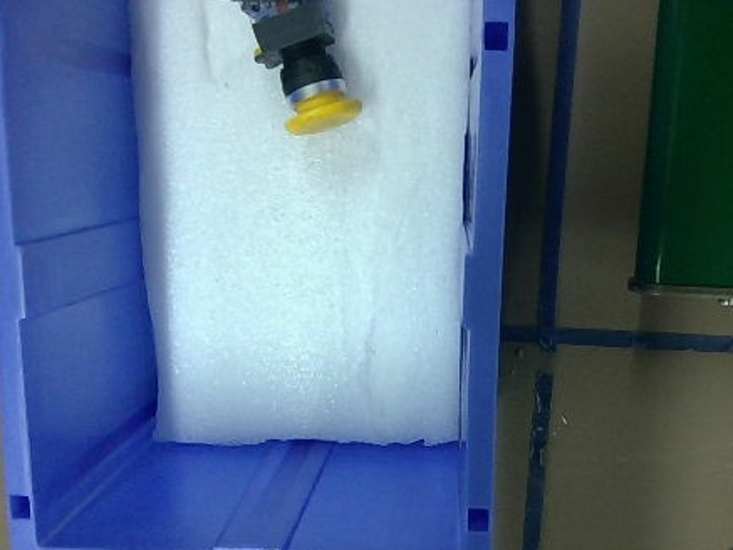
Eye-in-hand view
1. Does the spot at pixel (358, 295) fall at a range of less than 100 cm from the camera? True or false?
True
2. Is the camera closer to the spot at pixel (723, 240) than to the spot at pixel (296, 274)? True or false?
True
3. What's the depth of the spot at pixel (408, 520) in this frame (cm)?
35.1 cm
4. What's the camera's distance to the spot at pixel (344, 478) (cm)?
39.4 cm
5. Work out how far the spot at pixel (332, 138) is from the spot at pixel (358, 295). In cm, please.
8.4 cm
